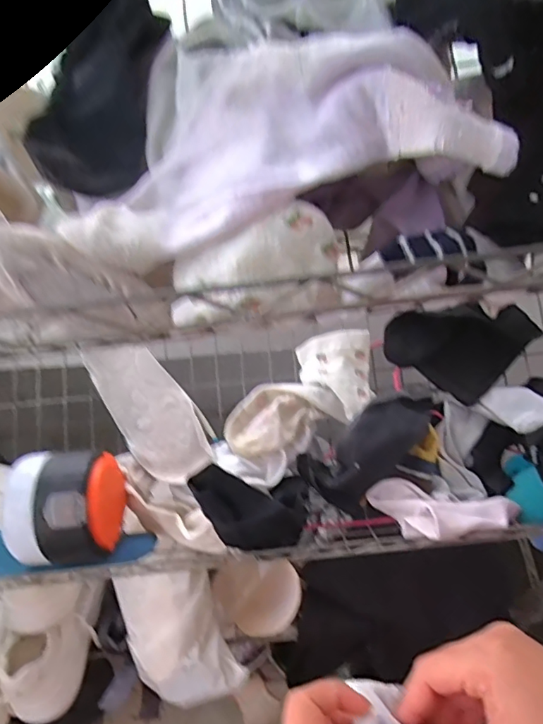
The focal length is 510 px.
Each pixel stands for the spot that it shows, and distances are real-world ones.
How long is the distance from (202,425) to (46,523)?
0.187m

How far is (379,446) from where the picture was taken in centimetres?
53.3

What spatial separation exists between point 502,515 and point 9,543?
47.2 cm

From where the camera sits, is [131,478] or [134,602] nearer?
[131,478]

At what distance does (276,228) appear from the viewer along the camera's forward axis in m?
0.263

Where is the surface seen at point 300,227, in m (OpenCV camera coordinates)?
(0.015, -0.069, 0.265)

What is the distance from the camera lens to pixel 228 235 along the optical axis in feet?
0.860

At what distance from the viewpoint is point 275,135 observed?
0.280m

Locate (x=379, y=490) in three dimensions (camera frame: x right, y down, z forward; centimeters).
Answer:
(11.5, 13.8, 55.0)

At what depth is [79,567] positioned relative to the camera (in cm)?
50.1

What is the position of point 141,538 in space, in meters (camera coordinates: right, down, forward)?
(-0.143, 0.194, 0.567)

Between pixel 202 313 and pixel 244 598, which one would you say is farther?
pixel 244 598

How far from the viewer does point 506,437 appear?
0.587 metres

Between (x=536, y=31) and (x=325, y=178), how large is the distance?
0.656 feet

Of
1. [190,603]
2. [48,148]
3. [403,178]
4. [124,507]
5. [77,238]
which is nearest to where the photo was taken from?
[77,238]

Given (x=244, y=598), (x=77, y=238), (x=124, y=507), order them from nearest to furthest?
(x=77, y=238)
(x=124, y=507)
(x=244, y=598)

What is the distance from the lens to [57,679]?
67.8 cm

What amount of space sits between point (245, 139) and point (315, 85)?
4.7cm

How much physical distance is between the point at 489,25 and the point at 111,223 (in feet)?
0.800

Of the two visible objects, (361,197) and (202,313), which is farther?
(361,197)

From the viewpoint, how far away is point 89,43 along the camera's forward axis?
312 mm

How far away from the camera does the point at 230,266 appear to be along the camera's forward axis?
25.7cm

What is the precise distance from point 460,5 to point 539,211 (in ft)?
0.432
